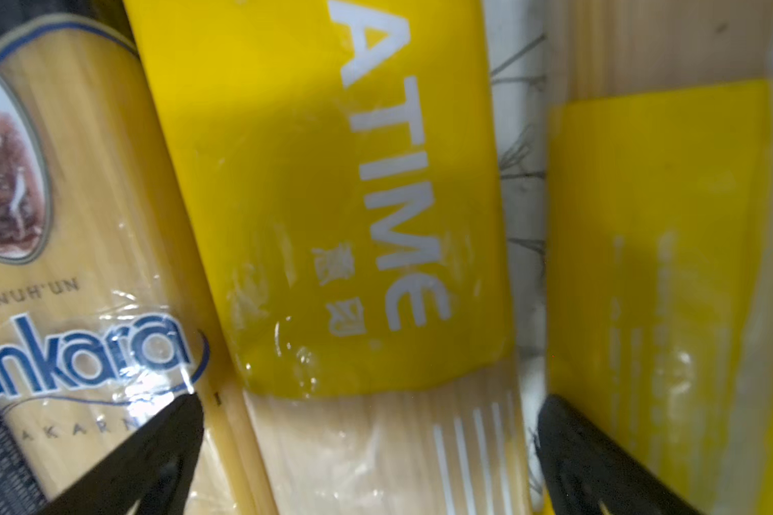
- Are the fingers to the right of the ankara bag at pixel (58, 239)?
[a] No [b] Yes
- b
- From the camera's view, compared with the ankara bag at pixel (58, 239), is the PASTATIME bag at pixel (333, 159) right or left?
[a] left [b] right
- b
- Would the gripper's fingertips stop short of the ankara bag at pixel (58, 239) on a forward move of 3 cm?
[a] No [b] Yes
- a
